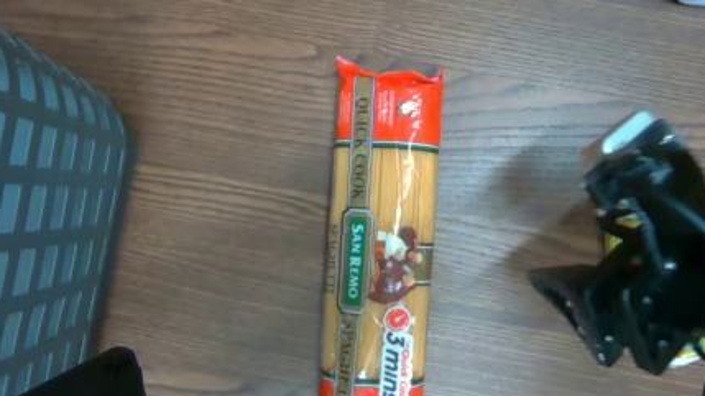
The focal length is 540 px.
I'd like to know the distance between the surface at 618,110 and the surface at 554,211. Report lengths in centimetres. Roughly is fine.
10 cm
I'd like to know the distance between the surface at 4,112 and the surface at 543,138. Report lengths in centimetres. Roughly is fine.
36 cm
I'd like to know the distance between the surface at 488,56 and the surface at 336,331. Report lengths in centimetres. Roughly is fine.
26 cm
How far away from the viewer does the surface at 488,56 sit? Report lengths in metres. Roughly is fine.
0.44 m
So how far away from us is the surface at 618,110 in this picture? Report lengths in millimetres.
425 mm
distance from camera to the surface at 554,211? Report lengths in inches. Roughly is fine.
17 in
